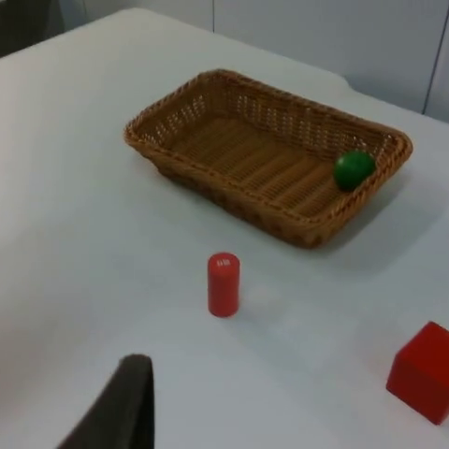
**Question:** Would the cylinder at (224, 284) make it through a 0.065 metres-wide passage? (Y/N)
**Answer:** Y.

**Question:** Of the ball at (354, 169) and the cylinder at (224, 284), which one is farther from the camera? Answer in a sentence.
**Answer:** The ball, it's more distant.

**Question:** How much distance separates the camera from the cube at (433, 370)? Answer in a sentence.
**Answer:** It's 0.42 metres away.

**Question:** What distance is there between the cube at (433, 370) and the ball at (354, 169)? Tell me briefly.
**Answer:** Around 0.25 metres, point to point.

